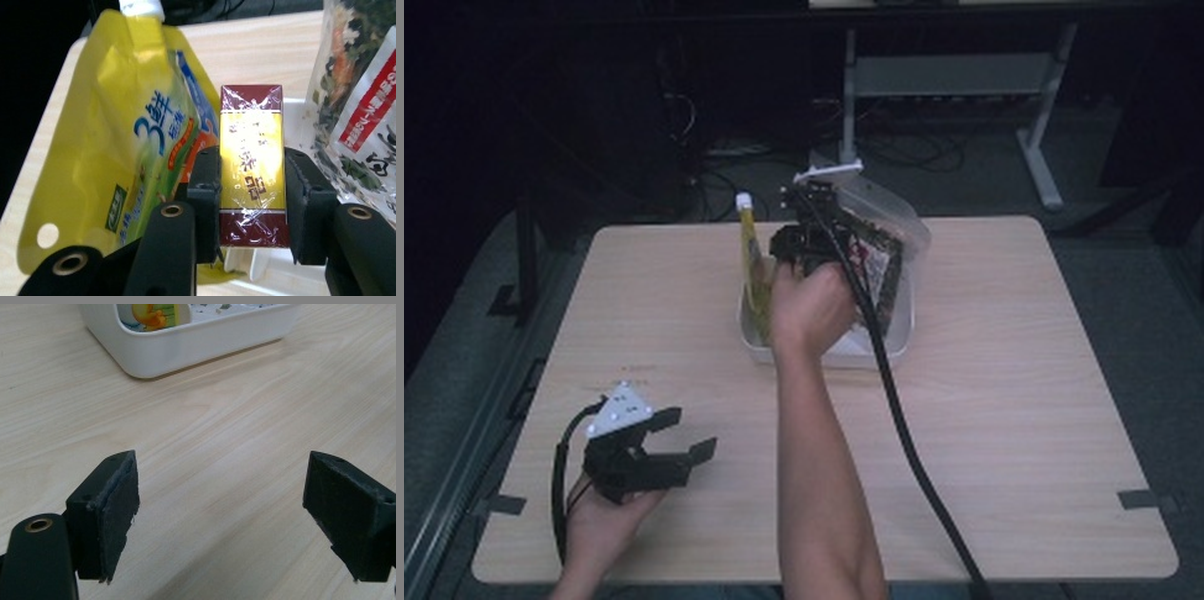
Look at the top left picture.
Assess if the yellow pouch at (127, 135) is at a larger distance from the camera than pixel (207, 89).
no

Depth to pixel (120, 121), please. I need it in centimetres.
roughly 12.0cm

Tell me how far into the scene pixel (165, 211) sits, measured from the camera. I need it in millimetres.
roughly 71mm

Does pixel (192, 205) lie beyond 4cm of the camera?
yes

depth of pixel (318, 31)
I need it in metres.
roughly 0.319m

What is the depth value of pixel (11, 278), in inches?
roughly 13.6in

